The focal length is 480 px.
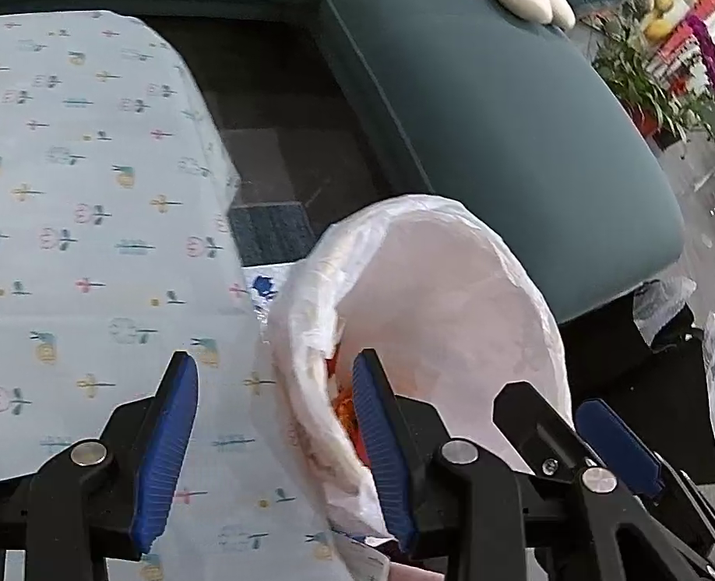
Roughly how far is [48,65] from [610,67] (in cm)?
184.6

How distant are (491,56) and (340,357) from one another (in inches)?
22.23

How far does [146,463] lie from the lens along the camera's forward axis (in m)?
0.077

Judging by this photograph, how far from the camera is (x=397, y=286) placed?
46.4 centimetres

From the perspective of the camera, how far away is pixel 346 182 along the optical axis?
3.365 ft

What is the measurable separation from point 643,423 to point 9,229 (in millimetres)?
1087

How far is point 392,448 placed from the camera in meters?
0.091

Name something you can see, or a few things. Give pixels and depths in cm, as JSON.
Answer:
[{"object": "pale blue patterned cloth", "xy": [22, 214], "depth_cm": 25.0}]

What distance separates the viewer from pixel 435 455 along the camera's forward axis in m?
0.085

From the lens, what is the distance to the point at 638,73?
1.512m

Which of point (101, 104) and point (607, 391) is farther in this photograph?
point (607, 391)

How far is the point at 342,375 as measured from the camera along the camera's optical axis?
524mm

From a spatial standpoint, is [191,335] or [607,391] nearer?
[191,335]

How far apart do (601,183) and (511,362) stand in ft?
1.563

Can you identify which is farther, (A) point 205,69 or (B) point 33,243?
(A) point 205,69

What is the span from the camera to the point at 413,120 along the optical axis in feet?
2.261

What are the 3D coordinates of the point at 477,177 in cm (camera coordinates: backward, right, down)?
(-63.5, 16.9, -15.0)

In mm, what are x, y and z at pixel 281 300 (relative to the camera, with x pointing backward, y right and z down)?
(-319, -51, 7)
